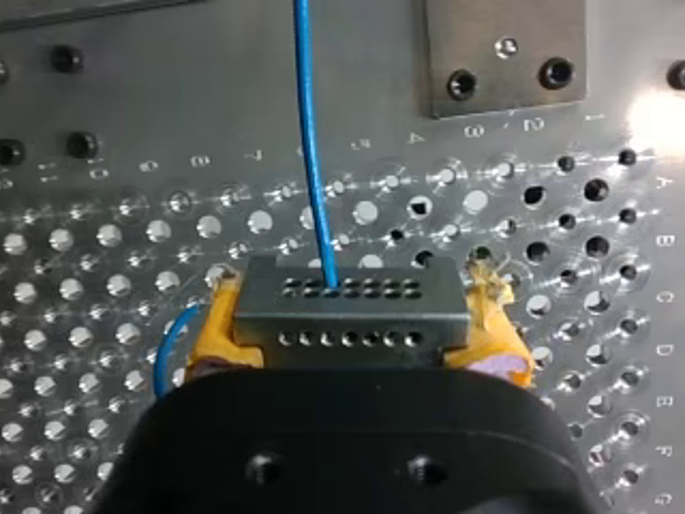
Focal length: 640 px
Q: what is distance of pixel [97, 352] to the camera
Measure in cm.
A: About 26.0 centimeters
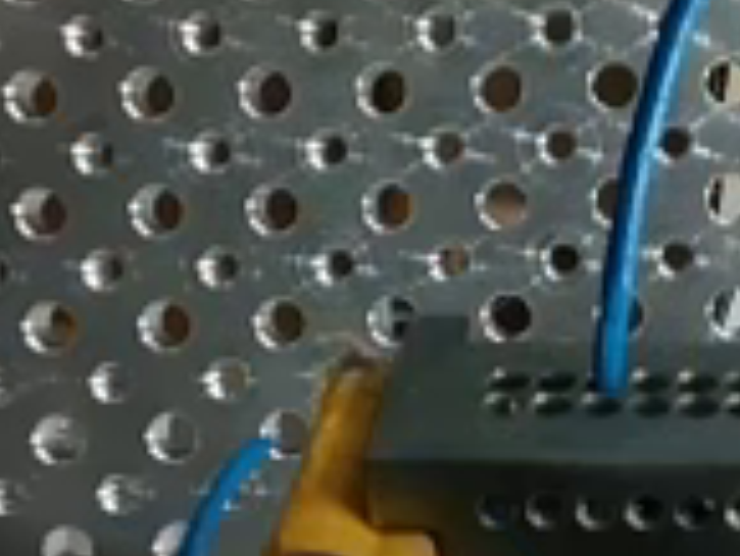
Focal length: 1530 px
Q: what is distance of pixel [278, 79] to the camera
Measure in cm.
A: About 28.7 centimeters
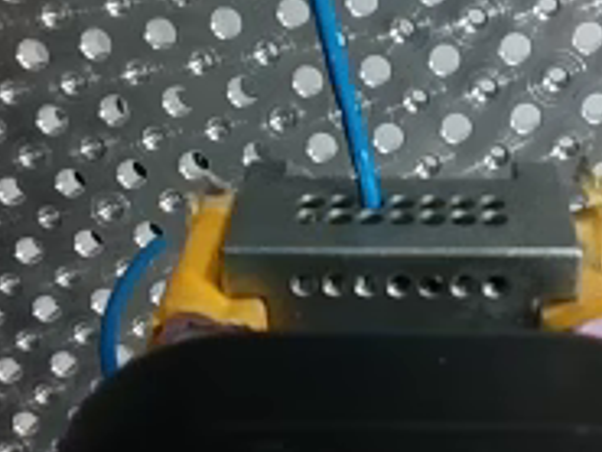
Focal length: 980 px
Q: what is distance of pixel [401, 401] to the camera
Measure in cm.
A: About 8.4 centimeters
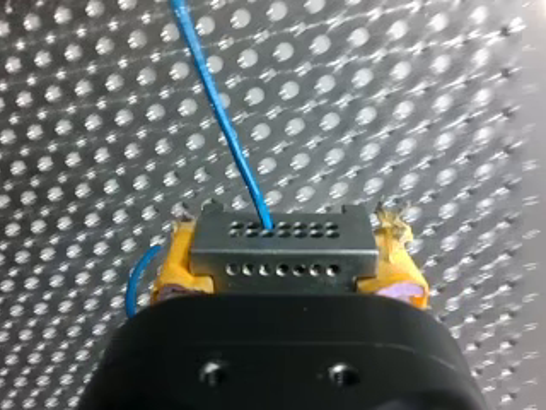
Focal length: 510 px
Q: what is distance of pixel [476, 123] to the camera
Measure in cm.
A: About 30.3 centimeters
